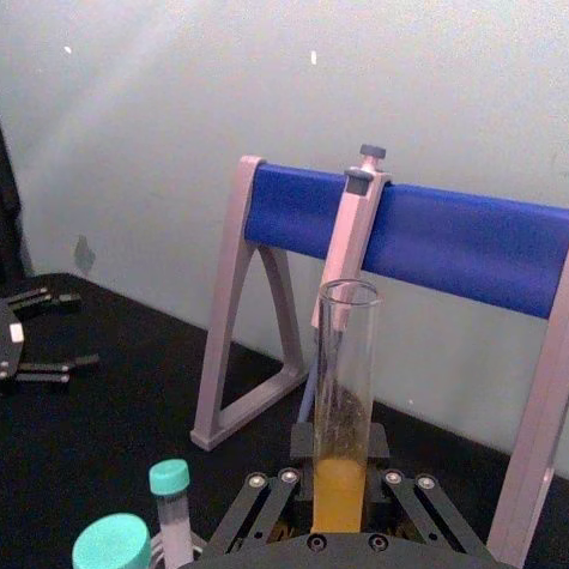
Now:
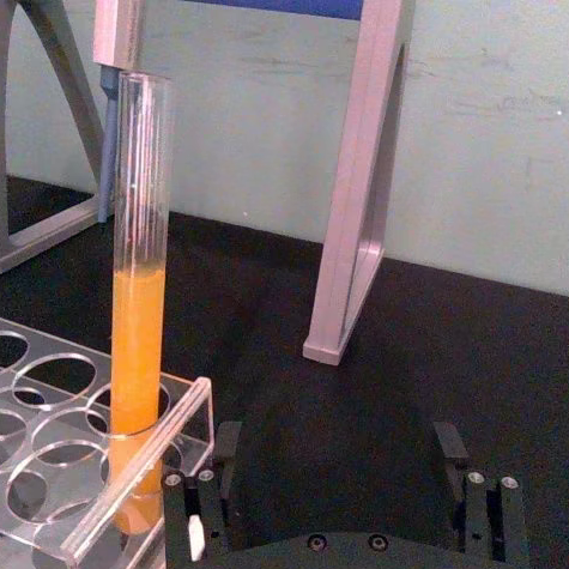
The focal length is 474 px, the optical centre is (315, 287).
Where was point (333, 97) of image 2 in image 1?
[509, 320]
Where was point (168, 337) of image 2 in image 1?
hidden
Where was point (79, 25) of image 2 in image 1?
hidden
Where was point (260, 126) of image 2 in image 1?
[435, 332]
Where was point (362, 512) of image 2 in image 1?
out of view
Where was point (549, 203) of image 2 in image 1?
out of view
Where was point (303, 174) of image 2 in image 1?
[472, 379]
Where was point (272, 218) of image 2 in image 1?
[437, 411]
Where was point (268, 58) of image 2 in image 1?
hidden
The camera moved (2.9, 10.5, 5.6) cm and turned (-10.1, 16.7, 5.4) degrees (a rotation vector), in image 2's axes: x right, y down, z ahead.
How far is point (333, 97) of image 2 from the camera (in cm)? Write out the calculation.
In image 1: (509, 320)
Lens distortion: small
With the camera's turn undone = (509, 320) rotated by (10.1, -16.7, -5.4) degrees = (360, 225)
Shift in y = 225 − 97 = 128 px
Pixels from centre = 225 − 287 = -62 px
Depth = (focal length × move down − pixels from centre × move ahead) / shift = (474 × 10.5 − (-62) × 5.6) / 128 = (4977 − (-347.2)) / 128 = 5324.2 / 128 = 41.6 cm
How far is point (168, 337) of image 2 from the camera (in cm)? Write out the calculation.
In image 1: hidden, so can't triangulate
Estimated depth ≈ 33.3 cm
